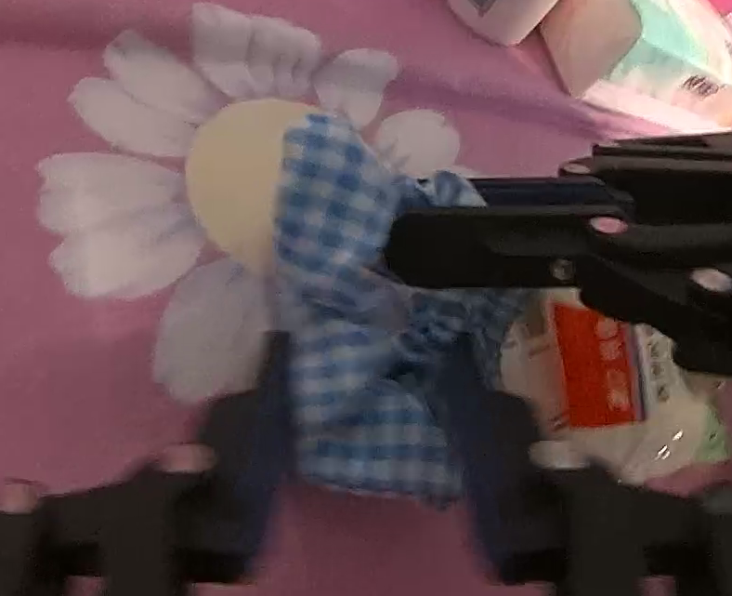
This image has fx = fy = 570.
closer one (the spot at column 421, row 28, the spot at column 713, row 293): spot at column 713, row 293
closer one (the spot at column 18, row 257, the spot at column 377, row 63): spot at column 18, row 257
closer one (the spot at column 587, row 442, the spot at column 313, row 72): spot at column 587, row 442
